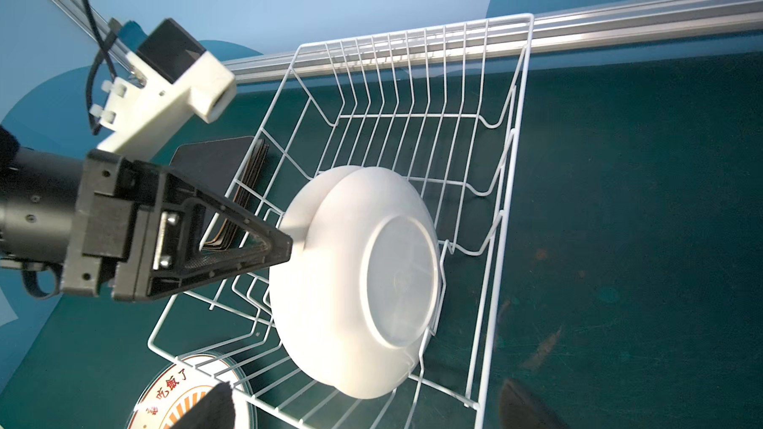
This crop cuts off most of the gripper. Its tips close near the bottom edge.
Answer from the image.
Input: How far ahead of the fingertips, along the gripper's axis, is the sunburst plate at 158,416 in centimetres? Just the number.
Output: 17.5
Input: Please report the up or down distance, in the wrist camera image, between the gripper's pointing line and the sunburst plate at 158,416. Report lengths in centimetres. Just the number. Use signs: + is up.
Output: -28.9
